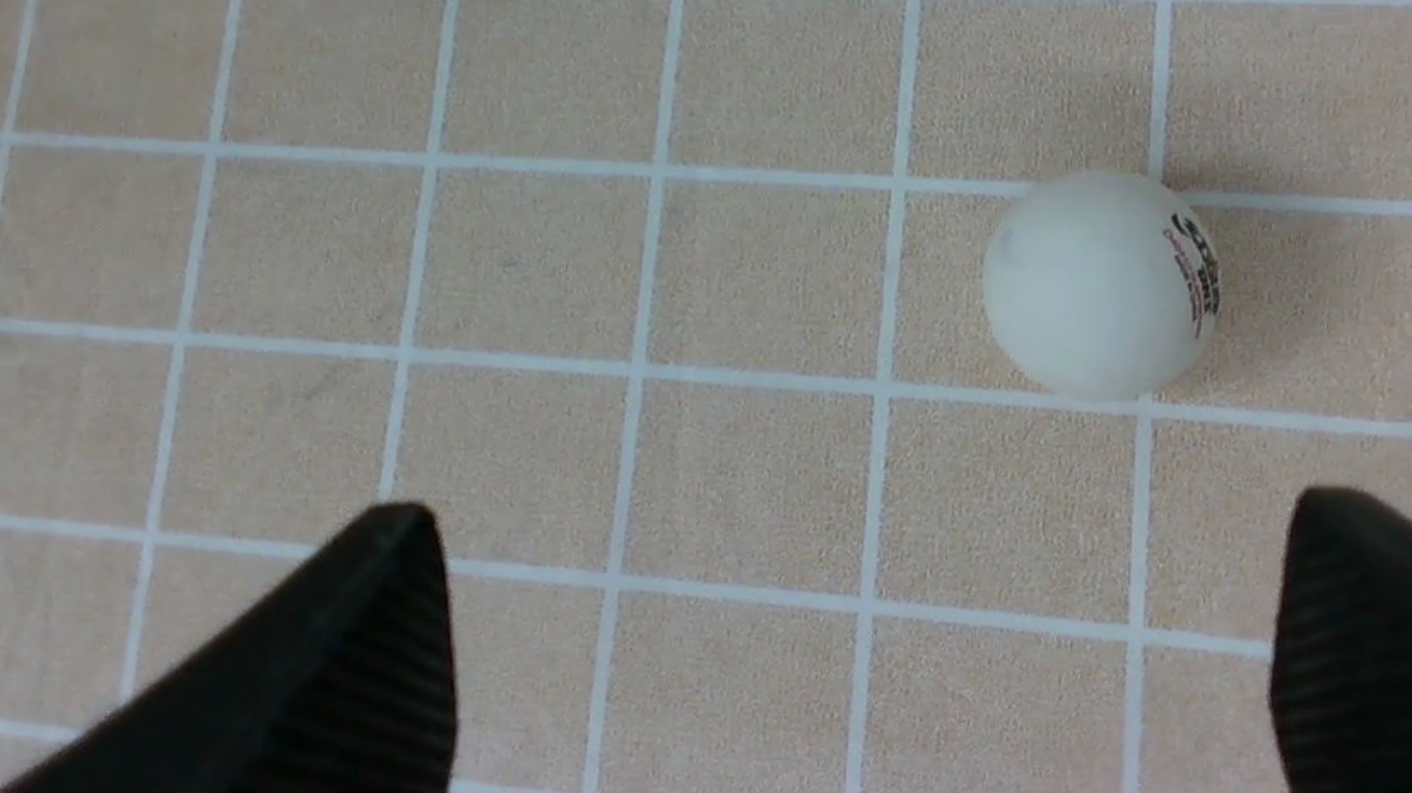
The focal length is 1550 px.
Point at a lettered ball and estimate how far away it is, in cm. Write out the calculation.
Position in the image: (1096, 284)
Endpoints: (982, 285), (1219, 285)
Size in the image = 1219 − 982 = 237 px
Real size ≈ 3.8 cm
Depth = focal length × real size / size in the image = 1550 × 3.8 / 237 = 24.9 cm
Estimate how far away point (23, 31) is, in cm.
33.4
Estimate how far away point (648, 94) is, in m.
0.307
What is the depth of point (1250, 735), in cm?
26.6
